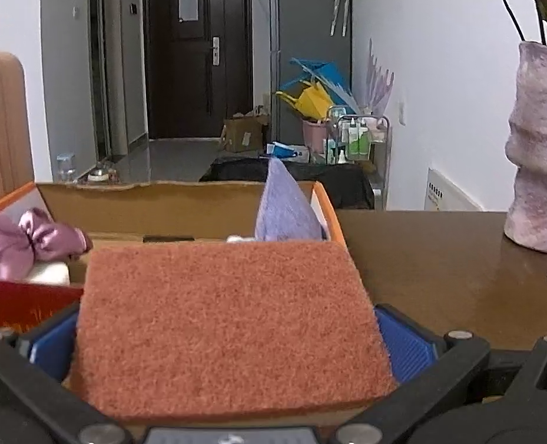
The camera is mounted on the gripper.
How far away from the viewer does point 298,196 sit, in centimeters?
Approx. 33.2cm.
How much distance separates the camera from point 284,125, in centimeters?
Approx. 301.3cm.
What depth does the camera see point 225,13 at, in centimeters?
Approx. 427.1cm.
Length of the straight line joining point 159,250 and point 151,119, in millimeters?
Approx. 4857mm.
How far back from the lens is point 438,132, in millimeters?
Approx. 1381mm.
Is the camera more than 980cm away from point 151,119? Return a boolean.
False
